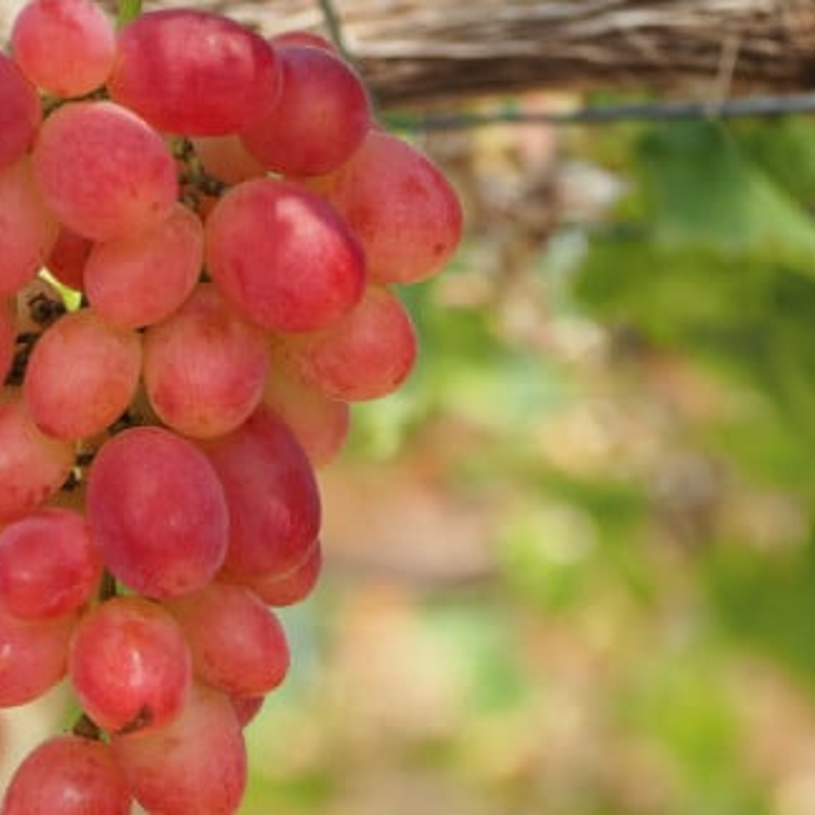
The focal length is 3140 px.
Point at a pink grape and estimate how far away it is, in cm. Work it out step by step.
Location: (266, 498)
Endpoints: (258, 410), (271, 576)
Span in the image = √((271 − 258)² + (576 − 410)²) = 167 px
Physical span ≈ 2.3 cm
Distance from the camera = focal length × physical span / span in the image = 3140 × 2.3 / 167 = 43.2 cm
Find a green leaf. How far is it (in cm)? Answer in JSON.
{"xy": [738, 208], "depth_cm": 67.7}
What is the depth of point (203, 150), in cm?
45.0
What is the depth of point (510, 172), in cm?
77.6
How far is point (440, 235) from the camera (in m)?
0.449
